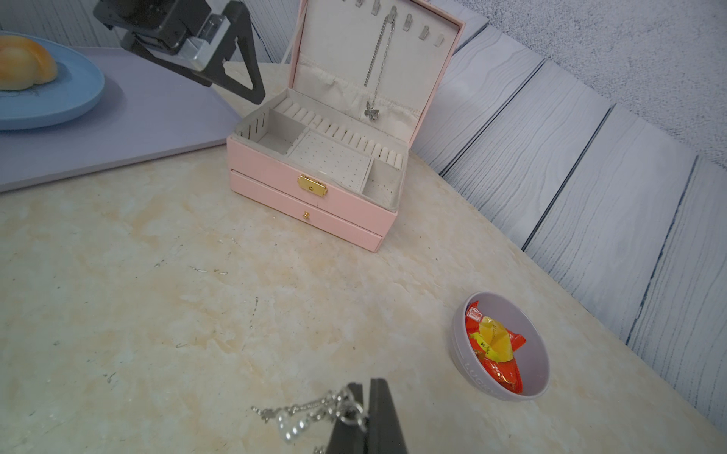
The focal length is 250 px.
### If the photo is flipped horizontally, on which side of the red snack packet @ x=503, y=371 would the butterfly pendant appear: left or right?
Right

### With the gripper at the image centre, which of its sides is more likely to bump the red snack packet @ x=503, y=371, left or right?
Right

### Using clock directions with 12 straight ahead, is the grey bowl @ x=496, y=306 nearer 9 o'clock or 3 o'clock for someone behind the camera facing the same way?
3 o'clock

